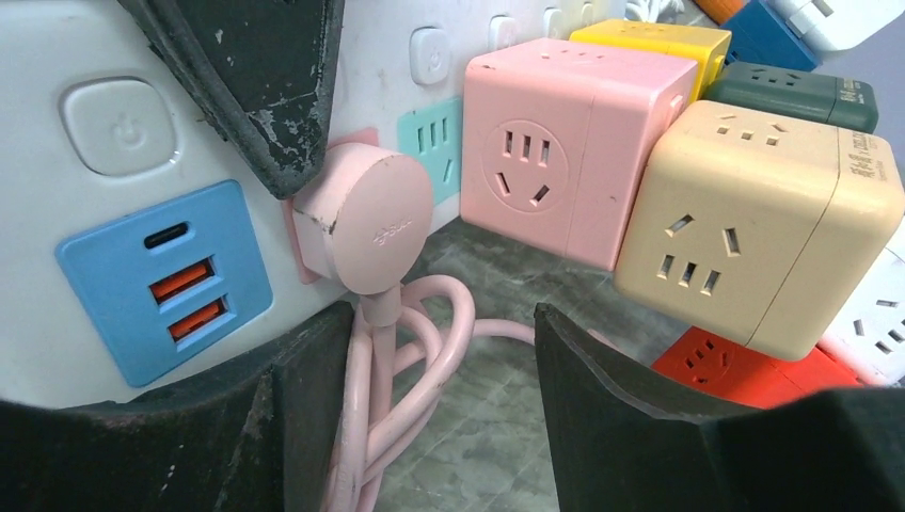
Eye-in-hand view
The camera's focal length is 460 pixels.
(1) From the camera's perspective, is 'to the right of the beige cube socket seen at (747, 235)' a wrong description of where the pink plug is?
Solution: Yes
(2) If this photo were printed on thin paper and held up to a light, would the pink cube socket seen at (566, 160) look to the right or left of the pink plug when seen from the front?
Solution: Right
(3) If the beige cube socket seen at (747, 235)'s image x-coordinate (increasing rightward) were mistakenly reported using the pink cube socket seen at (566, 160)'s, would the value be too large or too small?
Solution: Too small
